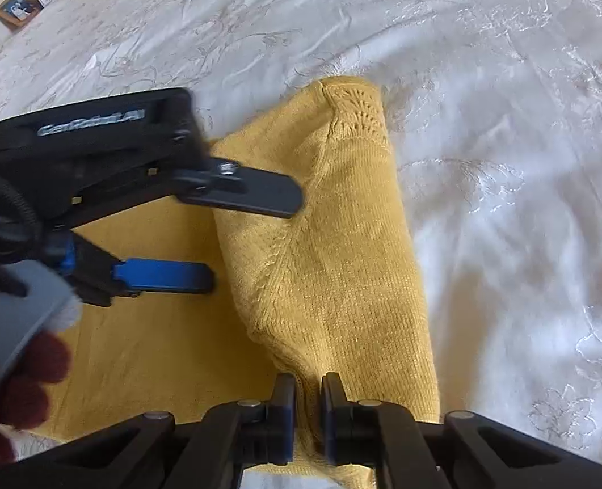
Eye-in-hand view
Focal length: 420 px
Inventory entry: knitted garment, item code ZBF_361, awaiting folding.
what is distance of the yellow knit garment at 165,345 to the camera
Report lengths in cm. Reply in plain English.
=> It's about 24.5 cm away.
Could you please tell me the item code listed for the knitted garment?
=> ZBF_361
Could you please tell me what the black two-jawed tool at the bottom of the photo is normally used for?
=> Gripping and holding objects
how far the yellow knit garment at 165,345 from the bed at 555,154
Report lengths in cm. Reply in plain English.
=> roughly 27.5 cm
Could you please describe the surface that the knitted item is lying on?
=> It is lying on a white cloth with an embroidered pattern.
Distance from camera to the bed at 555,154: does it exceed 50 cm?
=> no
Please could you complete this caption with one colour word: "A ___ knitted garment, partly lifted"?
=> Yellow
